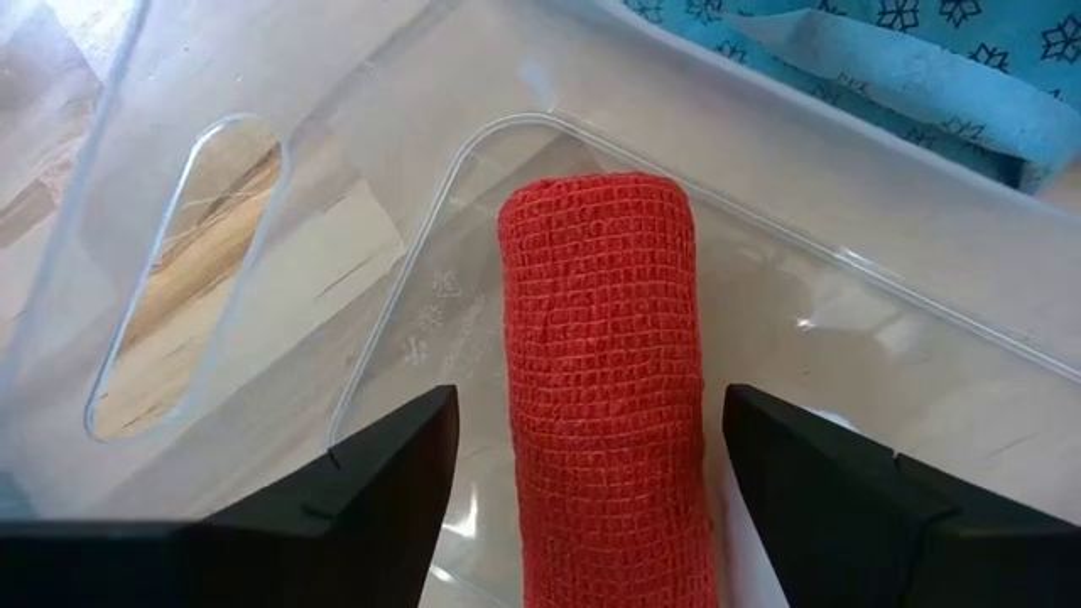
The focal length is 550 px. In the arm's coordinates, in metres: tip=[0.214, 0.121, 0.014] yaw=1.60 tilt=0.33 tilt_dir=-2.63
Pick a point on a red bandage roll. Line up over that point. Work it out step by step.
Red bandage roll: at (603, 365)
Going straight down, the gripper lands at: (596, 404)
Offset right in the image ~ 0.002 m
Offset up in the image ~ 0.011 m
Image right, in the arm's axes = (cos(yaw), sin(yaw)) = (cos(1.60), sin(1.60)) = (-0.029, 1.000)
Image up, in the arm's axes = (-sin(yaw), cos(yaw)) = (-1.000, -0.029)
Move = offset right * image right + offset up * image up = 0.002 * (-0.029, 1.000) + 0.011 * (-1.000, -0.029) = (-0.011, 0.002) m
Target = tip + move = (0.214, 0.121) + (-0.011, 0.002) = (0.203, 0.123) m
Distance to move = sqrt((-0.011)**2 + 0.002**2) = 0.011 m
Lined up to begin with (within 0.02 m)? 0.011 < 0.02, so yes
